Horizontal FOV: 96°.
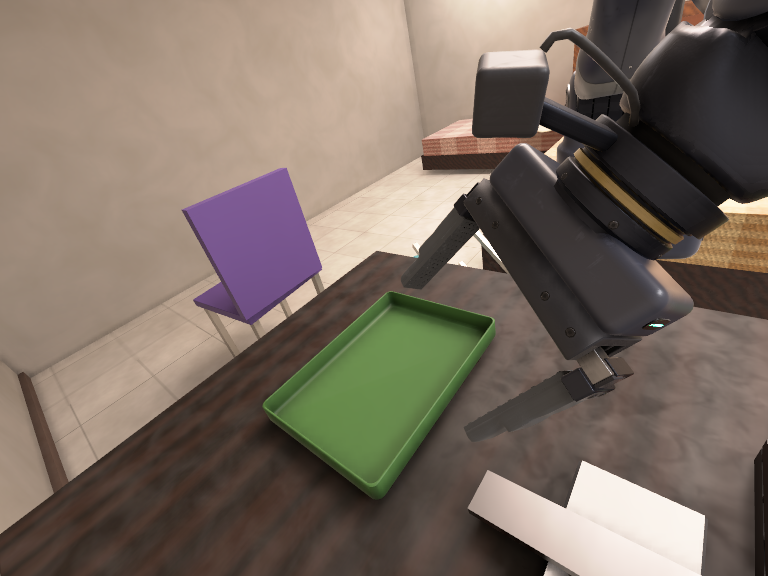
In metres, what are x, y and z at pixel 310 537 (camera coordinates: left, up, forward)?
(0.071, -0.241, 0.336)

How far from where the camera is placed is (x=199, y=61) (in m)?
2.54

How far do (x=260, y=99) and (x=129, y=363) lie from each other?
2263mm

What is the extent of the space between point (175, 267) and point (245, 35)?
1905 millimetres

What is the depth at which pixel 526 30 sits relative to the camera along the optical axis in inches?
133.96

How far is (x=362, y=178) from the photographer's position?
4013 mm

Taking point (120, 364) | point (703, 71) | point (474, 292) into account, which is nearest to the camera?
point (703, 71)

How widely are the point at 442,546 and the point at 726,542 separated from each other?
21.9 cm

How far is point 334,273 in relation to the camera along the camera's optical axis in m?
2.46

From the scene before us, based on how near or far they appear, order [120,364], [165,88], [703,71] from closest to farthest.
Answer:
1. [703,71]
2. [120,364]
3. [165,88]

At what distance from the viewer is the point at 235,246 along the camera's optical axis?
4.006ft

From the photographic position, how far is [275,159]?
3144 millimetres

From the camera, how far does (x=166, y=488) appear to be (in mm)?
415

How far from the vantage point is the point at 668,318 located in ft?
0.50

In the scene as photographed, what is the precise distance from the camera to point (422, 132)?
4.69 m

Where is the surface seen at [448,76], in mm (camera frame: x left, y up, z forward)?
(-759, 2490, 4096)

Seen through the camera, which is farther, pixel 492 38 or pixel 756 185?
pixel 492 38

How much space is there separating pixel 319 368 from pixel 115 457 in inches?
11.56

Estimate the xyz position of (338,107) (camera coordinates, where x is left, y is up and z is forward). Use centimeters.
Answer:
(46.5, 184.6, 355.8)

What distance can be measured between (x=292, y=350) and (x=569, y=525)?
0.44 m

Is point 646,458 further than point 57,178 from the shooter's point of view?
No

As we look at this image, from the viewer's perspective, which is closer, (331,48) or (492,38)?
(331,48)

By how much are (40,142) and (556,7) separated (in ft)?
13.52
